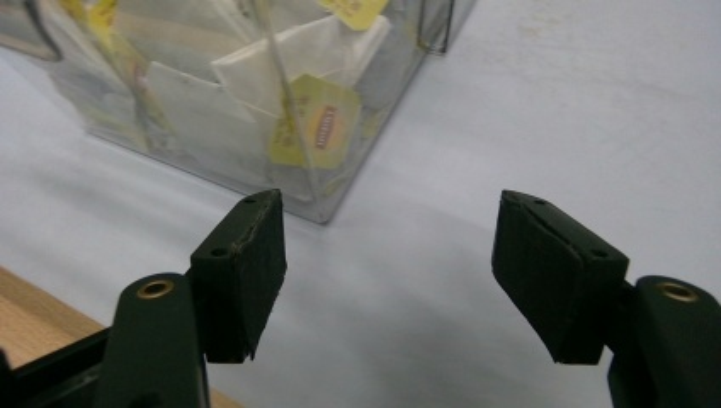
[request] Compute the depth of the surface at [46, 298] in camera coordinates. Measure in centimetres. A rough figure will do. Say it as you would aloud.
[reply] Fifteen centimetres.
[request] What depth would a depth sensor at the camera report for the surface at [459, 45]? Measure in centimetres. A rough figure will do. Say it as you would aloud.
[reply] Twenty-one centimetres.
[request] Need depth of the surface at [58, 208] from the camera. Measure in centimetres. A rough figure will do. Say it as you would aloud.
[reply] Seventeen centimetres.
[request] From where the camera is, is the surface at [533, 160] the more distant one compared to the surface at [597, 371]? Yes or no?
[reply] Yes.
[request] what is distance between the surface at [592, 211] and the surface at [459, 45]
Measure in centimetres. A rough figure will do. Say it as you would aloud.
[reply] Twelve centimetres.
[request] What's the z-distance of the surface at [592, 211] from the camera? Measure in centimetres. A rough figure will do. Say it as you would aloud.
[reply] Fifteen centimetres.
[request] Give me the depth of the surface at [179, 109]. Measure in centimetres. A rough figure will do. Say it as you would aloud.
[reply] Thirteen centimetres.
